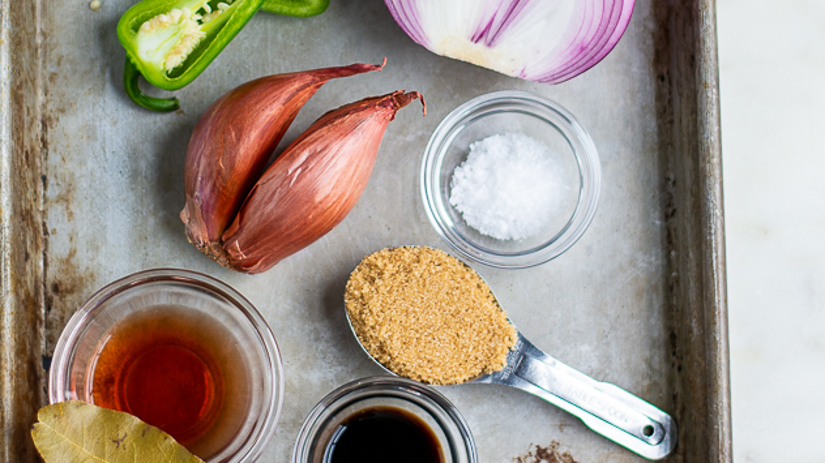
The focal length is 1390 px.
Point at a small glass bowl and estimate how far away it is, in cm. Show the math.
Position in the image: (218, 328)
Edge pixels: (82, 304), (281, 403)
Size in pixels = √((281 - 82)² + (403 - 304)²) = 222 px
Real size ≈ 7.2 cm
Distance from the camera = focal length · real size / size in pixels = 1390 · 7.2 / 222 = 45.1 cm
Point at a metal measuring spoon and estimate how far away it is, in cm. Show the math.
Position in the image: (578, 399)
Edge pixels: (346, 316), (678, 436)
Size in pixels = √((678 - 346)² + (436 - 316)²) = 353 px
Real size ≈ 11.6 cm
Distance from the camera = focal length · real size / size in pixels = 1390 · 11.6 / 353 = 45.7 cm
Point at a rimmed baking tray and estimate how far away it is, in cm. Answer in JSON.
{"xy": [123, 170], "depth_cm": 46.5}
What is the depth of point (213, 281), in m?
0.45
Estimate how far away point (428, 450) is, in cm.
45.8
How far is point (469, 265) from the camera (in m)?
0.47
